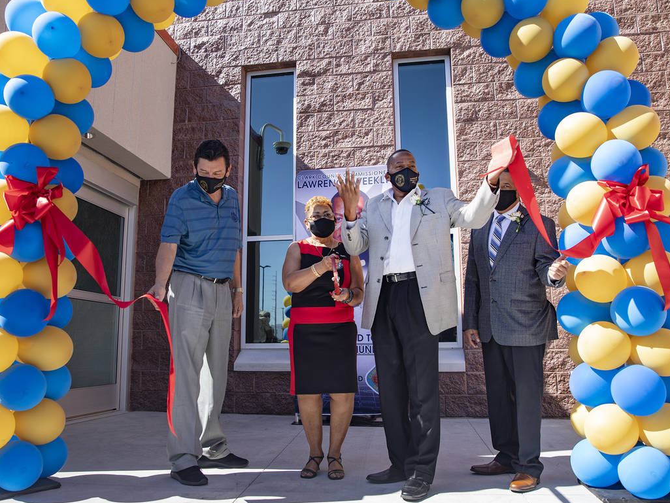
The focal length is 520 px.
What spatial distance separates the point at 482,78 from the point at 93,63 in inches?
163

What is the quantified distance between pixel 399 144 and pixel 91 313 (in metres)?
3.78

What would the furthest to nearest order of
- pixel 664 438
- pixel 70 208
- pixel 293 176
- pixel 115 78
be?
1. pixel 293 176
2. pixel 115 78
3. pixel 70 208
4. pixel 664 438

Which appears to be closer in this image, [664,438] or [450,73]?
[664,438]

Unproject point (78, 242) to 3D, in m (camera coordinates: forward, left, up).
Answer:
(2.83, 1.43, 0.05)

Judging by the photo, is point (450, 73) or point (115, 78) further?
point (450, 73)

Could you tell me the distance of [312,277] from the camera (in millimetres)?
3107

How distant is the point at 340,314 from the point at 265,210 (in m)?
3.06

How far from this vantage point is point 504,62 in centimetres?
570

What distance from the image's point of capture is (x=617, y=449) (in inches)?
99.9

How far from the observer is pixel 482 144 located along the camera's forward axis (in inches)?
220

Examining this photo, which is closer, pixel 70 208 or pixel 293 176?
pixel 70 208

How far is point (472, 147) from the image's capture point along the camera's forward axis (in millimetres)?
5587

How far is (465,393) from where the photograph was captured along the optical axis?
5.25 meters

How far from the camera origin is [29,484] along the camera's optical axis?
264 centimetres

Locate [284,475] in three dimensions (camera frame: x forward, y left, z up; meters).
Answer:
(3.09, 0.31, -1.34)

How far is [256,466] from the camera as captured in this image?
3.35 meters

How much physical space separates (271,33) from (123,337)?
392 centimetres

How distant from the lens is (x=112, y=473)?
10.3ft

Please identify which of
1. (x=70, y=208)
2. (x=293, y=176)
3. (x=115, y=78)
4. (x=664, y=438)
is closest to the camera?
(x=664, y=438)

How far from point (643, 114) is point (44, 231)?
10.6 ft

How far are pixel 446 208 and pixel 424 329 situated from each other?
711 mm

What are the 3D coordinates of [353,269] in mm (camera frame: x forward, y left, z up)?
(3307, -119, -117)
